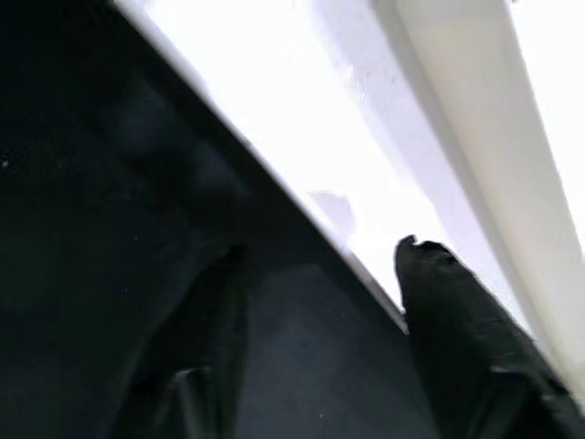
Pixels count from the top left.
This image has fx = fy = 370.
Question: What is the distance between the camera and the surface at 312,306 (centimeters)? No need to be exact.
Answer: 15cm or so.

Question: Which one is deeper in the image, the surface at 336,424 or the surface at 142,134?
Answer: Probably the surface at 336,424.

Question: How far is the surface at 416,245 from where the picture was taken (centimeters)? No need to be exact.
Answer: Maybe 10cm.

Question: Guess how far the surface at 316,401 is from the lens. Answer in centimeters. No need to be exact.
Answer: Close to 16cm.

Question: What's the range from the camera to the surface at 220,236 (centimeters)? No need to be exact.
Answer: Close to 12cm.

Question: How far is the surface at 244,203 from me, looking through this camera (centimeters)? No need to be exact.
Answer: I'd say 12cm.

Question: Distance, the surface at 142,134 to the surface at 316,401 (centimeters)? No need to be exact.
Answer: Close to 13cm.

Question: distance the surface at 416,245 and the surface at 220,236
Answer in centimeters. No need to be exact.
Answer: Just about 6cm.

